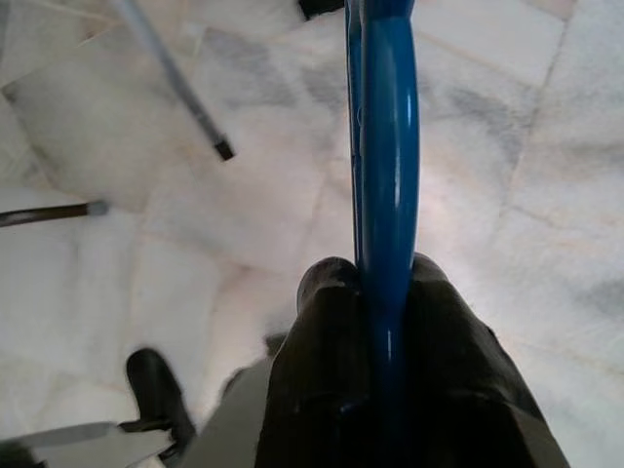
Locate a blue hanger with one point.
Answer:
(384,146)

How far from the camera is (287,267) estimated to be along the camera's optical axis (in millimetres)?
646

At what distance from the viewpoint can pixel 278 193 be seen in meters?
0.65

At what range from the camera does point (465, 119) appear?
0.63m

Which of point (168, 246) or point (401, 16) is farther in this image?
point (168, 246)

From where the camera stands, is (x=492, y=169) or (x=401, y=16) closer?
(x=401, y=16)

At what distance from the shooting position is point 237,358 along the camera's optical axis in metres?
0.65

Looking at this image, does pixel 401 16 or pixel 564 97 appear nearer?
pixel 401 16

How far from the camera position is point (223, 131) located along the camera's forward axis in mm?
660

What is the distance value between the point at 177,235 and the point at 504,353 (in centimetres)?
65.2

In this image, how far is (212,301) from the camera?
652 millimetres

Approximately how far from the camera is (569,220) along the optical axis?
61.6 cm

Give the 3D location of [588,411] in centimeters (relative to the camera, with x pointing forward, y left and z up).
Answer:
(61.0, -42.7, -28.3)

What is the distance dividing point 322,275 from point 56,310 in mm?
758

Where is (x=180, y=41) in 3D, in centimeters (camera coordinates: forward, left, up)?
(66.6, 22.7, 32.2)

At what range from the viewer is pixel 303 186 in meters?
0.65

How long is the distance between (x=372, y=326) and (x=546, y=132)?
0.68 meters

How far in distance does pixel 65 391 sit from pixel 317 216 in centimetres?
52.7
